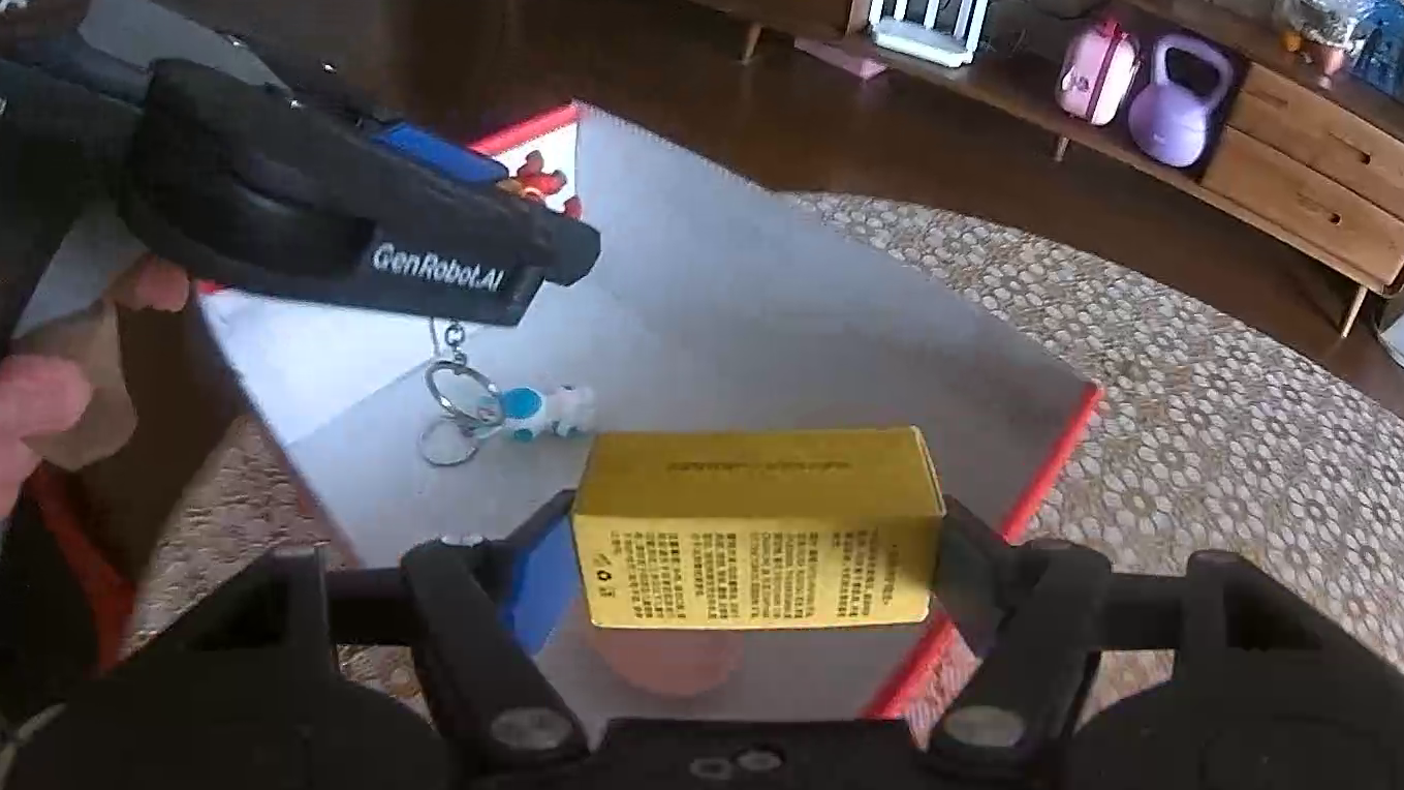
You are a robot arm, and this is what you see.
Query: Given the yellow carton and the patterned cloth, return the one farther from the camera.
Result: patterned cloth
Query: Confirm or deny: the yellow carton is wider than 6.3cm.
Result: no
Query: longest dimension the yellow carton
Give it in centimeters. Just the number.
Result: 5.7
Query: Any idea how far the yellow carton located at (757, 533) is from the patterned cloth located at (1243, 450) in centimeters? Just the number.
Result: 40.1
